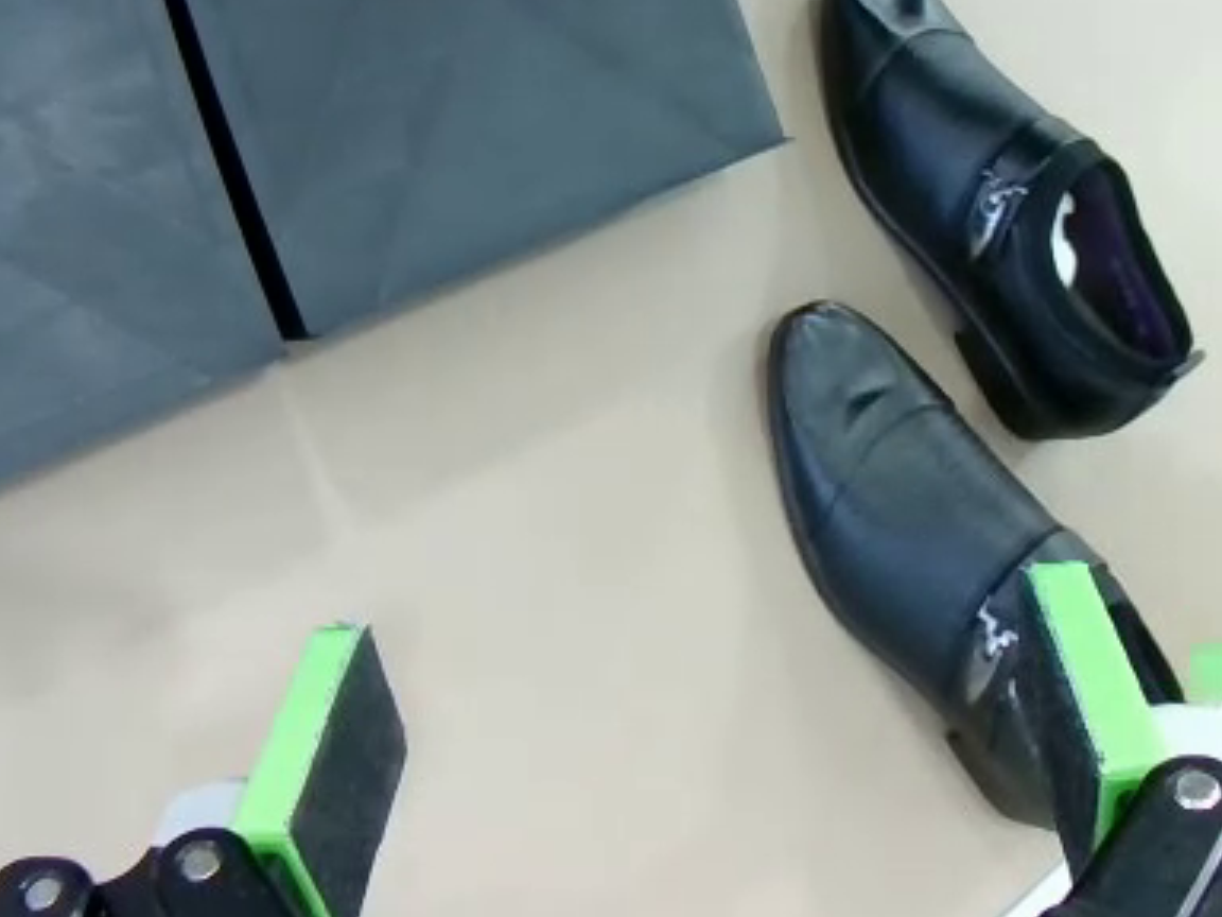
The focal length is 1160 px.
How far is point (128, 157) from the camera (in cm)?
34.2
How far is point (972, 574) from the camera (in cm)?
45.1
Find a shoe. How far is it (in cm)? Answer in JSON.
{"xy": [1010, 202], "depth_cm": 50.1}
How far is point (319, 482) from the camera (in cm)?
41.9
